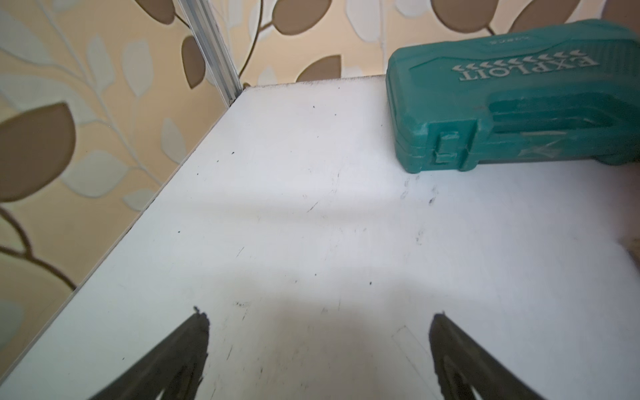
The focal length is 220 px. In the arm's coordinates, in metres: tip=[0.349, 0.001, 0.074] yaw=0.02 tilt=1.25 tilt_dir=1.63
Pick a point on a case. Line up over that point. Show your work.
Case: at (512, 104)
Spot straight below the gripper: (332, 361)
Offset right in the picture ≈ 0.176 m
Offset up in the picture ≈ 0.169 m
Picture right, in the arm's axes = (cos(yaw), sin(yaw)) = (cos(0.02), sin(0.02)) = (1.000, 0.020)
Picture up, in the arm's axes = (-sin(yaw), cos(yaw)) = (-0.020, 1.000)
Move = offset right × picture right + offset up × picture up = 0.176 × (1.000, 0.020) + 0.169 × (-0.020, 1.000) = (0.173, 0.173) m
Goal = tip + move = (0.349, 0.001) + (0.173, 0.173) = (0.522, 0.174) m
Length of the move = √(0.173² + 0.173²) = 0.245 m
Already lined up (within 0.02 m)? 0.245 ≥ 0.02, so no
